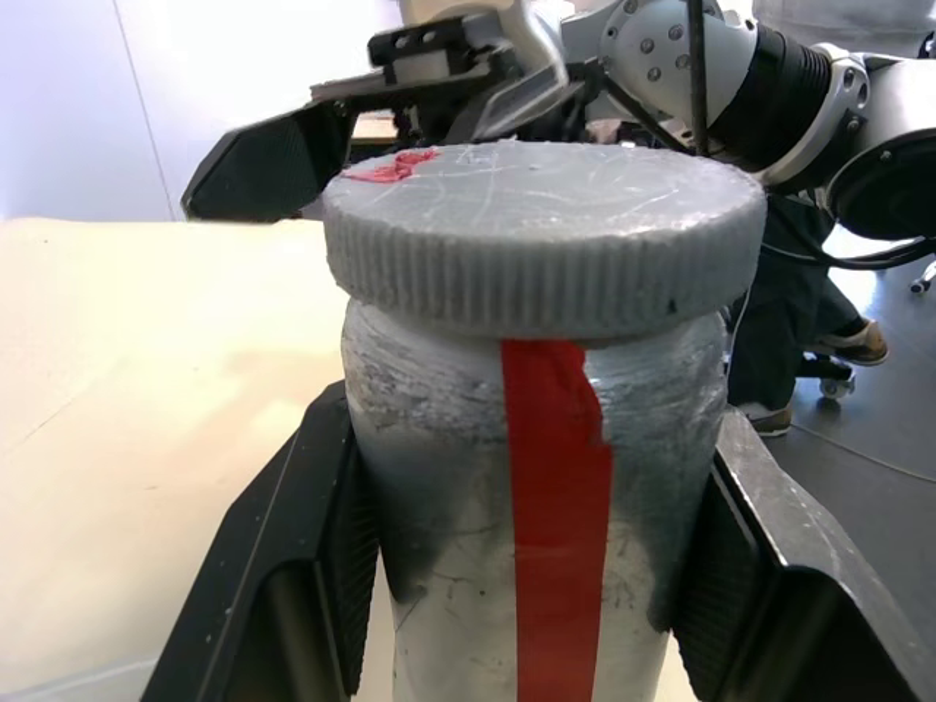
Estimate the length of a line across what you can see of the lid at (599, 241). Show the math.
Physical span ≈ 4.6 cm
Edges: (326, 236), (760, 245)
Apparent span = √((760 − 326)² + (245 − 236)²) = 434 px
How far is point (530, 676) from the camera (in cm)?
7.3
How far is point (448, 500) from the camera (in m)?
0.063
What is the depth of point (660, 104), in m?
0.241
